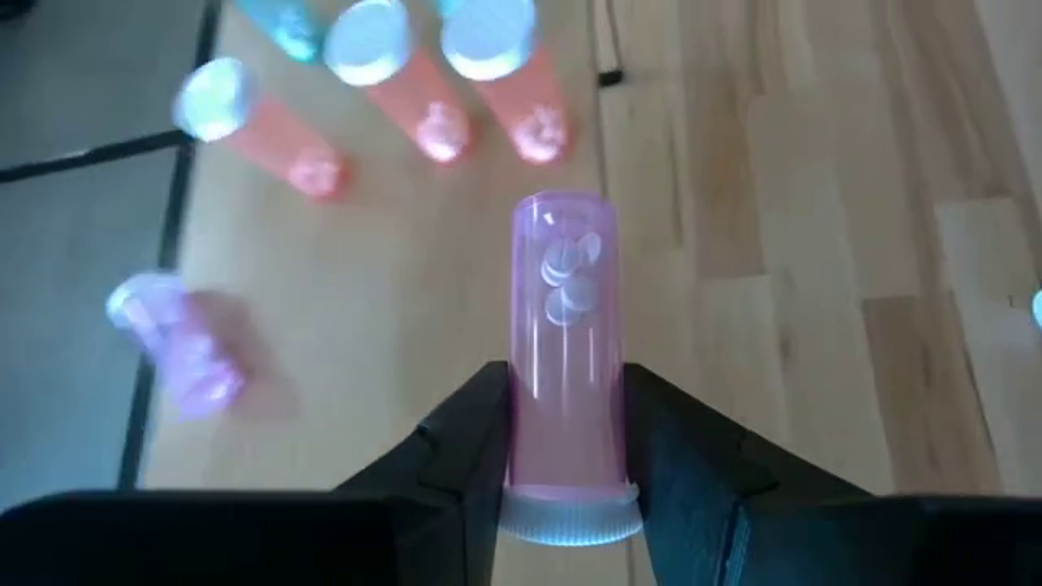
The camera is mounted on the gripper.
Query: Move the cap at (215,100), not the camera: which way, horizontally, gets it centred in the image?
Result: Right
Query: is the cap at (215,100) too wide for a gripper opening of 0.014 m? (Y/N)
Result: Y
Query: To bring the cap at (215,100) to the pink medicine bottle at (375,57), should the robot move it toward the left or the right side of the image?
Result: Right
